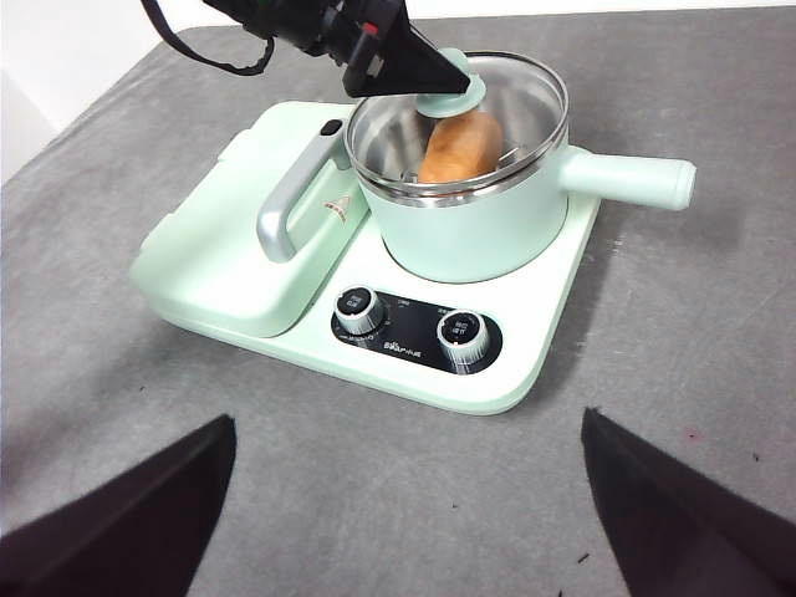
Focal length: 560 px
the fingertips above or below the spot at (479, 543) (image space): Above
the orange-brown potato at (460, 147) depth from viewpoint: 39.4 centimeters
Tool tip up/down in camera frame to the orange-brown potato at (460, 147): Up
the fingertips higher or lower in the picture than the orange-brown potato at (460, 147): Lower
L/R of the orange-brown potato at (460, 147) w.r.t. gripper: Right
